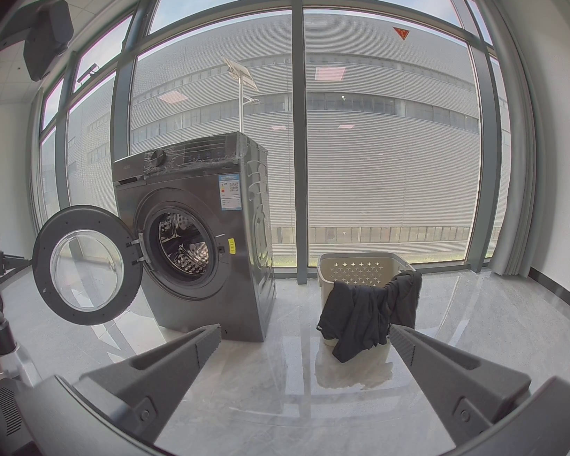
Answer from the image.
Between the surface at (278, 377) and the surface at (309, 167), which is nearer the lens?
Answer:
surface at (278, 377)
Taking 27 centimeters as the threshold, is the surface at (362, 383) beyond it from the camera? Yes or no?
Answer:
Yes
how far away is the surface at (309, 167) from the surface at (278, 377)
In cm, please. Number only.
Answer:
111.0
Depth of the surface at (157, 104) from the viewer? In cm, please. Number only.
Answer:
111.9
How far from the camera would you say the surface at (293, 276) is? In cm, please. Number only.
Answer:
128.1
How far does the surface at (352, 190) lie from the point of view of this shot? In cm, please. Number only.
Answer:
111.6
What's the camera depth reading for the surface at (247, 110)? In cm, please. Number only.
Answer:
105.5
